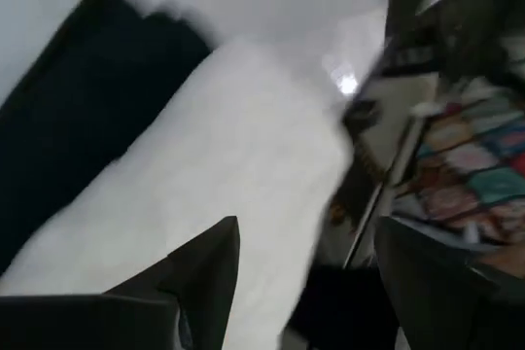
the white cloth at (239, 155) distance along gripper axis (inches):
6.4
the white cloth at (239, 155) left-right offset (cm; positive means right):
-4.3
